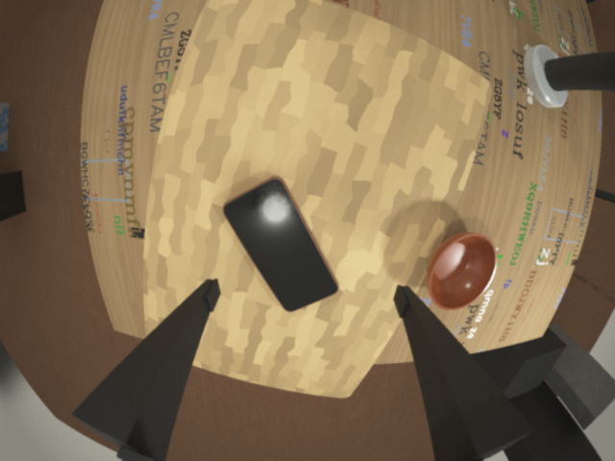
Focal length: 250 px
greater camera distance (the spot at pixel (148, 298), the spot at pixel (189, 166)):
The spot at pixel (148, 298)
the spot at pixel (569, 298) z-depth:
131cm
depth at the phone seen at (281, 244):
26cm
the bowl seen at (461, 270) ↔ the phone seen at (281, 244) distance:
23cm
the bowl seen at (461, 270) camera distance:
28cm
